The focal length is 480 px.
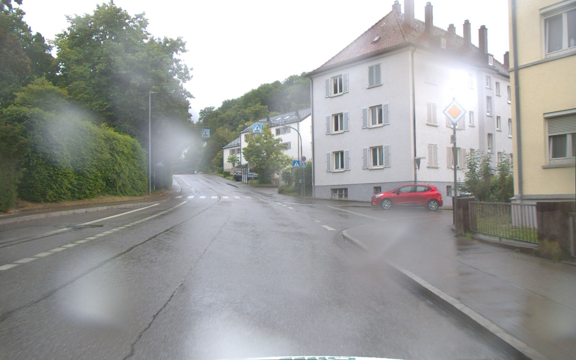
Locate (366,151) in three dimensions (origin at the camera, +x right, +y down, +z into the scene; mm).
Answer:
(5230, -1719, 34354)

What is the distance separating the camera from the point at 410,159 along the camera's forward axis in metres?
31.6

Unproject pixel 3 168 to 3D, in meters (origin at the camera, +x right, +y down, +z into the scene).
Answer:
(-10.68, -0.30, 17.91)

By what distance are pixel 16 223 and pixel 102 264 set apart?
9.53 m

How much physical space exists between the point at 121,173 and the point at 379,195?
53.2ft

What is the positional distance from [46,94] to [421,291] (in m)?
26.3

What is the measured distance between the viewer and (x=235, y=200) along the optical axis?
34.7 meters

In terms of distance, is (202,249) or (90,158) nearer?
(202,249)

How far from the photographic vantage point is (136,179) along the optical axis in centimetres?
3327

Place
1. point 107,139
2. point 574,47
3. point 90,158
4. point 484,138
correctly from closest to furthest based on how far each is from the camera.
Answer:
1. point 574,47
2. point 90,158
3. point 107,139
4. point 484,138

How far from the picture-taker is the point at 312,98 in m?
38.8

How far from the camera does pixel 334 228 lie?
50.0ft

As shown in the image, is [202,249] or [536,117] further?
[536,117]

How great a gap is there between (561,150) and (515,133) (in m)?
1.30

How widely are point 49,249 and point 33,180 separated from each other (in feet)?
37.7

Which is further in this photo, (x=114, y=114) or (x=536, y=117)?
(x=114, y=114)

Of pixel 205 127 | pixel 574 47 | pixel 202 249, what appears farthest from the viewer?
pixel 205 127

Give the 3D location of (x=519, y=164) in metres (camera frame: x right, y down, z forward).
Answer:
(6.58, -0.35, 14.05)

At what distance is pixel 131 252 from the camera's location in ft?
33.1

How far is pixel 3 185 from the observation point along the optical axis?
58.4 feet

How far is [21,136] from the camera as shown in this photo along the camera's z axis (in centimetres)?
1834

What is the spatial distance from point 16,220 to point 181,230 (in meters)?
6.48

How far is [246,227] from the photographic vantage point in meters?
15.3
